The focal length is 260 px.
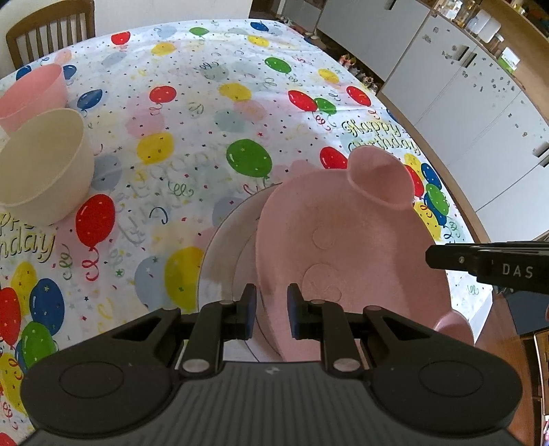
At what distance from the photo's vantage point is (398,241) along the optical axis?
211mm

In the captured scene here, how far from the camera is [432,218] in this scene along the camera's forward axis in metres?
0.302

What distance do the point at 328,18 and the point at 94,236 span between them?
2.685 meters

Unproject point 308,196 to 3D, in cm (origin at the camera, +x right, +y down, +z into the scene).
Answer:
(3.0, -2.6, 20.7)

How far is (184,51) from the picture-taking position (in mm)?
333

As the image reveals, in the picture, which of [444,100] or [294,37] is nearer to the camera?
[294,37]

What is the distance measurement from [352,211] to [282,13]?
3188 millimetres

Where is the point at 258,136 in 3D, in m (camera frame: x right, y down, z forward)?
(-0.015, -0.104, 0.279)

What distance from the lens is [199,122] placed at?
0.877 feet

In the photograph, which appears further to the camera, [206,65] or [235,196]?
[206,65]

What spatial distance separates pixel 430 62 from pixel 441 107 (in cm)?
34.3

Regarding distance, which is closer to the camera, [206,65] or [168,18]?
[206,65]

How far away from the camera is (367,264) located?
0.691 feet

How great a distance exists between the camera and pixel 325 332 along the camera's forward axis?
3.04 inches

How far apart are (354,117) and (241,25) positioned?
33.3 centimetres

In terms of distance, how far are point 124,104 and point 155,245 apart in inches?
7.88

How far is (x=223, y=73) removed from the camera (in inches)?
12.72

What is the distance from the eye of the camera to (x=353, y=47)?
179.6cm

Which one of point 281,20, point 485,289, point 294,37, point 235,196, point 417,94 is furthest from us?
point 281,20

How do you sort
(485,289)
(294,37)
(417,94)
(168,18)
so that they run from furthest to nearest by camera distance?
1. (417,94)
2. (168,18)
3. (294,37)
4. (485,289)

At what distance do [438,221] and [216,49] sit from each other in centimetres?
44.3

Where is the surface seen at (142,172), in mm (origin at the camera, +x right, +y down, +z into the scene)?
(-126, -55, 223)

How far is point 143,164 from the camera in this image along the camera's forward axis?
0.227 m
